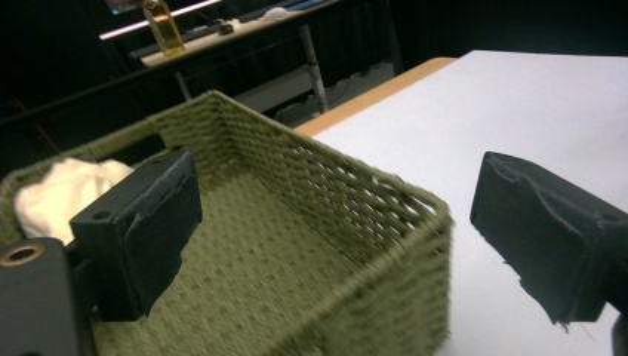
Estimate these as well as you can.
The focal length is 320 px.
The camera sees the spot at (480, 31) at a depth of 107.4 centimetres.
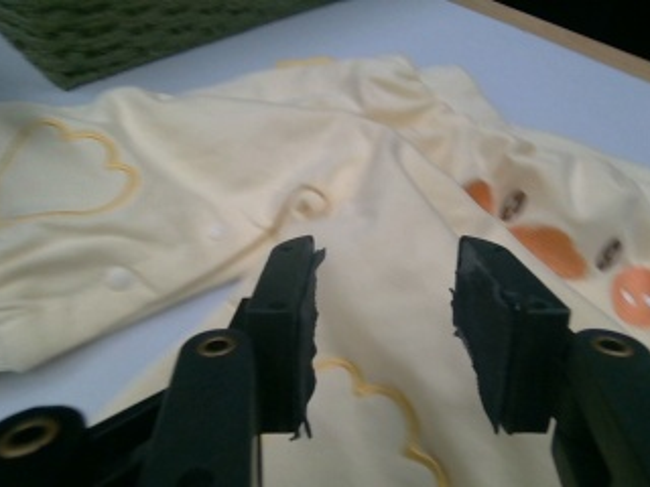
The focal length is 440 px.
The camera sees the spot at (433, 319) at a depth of 15.2 centimetres.
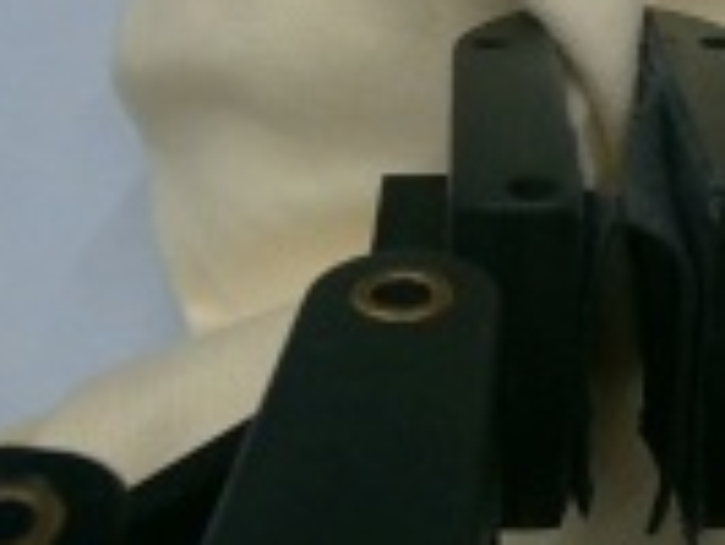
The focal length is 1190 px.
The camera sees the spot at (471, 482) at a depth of 6.3 centimetres.
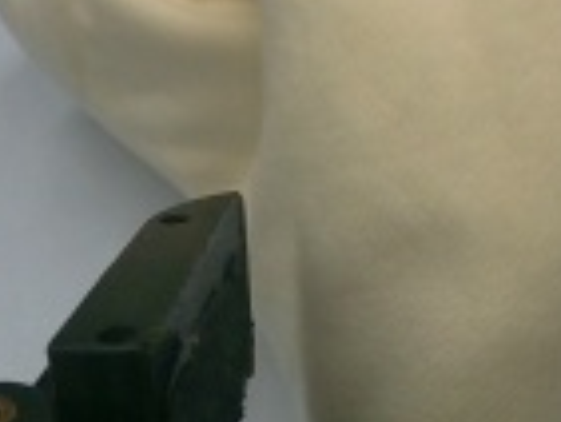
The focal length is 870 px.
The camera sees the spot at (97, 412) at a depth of 7.5 centimetres.
